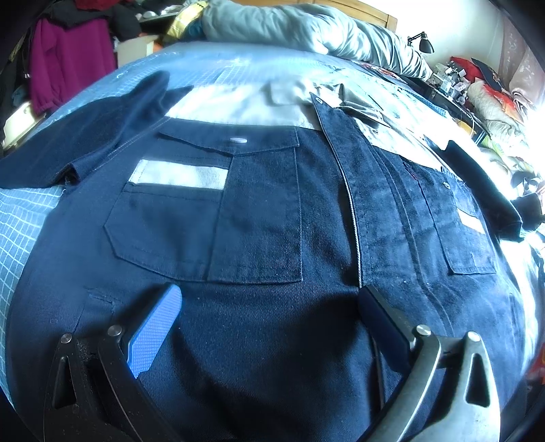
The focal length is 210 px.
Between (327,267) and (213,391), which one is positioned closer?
(213,391)

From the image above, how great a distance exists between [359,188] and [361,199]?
0.01 meters

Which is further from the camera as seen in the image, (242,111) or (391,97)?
(391,97)

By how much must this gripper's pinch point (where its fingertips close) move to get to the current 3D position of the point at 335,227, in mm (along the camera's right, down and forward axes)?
(44, -34, 8)

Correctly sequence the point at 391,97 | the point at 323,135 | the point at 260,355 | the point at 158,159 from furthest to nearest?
1. the point at 391,97
2. the point at 323,135
3. the point at 158,159
4. the point at 260,355

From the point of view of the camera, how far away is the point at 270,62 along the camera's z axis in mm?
459

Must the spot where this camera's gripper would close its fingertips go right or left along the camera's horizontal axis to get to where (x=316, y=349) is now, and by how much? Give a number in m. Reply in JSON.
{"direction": "right", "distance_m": 0.024}

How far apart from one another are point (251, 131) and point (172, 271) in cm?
15.3

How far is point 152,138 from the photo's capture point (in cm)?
17.1

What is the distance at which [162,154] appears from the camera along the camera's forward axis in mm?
159

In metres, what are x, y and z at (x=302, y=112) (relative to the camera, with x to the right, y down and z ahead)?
(0.040, -0.147, 0.237)

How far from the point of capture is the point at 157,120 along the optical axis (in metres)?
0.19

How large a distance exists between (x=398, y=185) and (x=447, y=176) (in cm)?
14.4

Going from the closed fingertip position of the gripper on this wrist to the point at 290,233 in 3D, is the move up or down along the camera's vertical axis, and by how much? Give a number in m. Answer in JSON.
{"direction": "up", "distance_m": 0.031}

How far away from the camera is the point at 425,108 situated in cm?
55.7

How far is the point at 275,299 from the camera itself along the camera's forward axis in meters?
0.11

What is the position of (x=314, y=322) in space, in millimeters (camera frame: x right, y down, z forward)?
(23, 52, 103)

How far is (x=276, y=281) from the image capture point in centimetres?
11.5

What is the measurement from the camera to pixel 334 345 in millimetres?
96

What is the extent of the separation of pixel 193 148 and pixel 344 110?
248mm

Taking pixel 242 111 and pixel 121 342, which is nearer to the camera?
pixel 121 342

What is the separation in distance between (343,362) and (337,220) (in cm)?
9.3

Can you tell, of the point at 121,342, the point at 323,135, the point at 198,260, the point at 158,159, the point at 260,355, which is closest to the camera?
the point at 121,342

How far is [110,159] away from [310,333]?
0.21m

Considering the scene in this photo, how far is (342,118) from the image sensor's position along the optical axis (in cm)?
24.6

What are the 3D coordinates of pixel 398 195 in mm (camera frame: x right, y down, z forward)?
(119, -30, 169)

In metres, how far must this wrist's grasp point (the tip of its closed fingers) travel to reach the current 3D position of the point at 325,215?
0.06
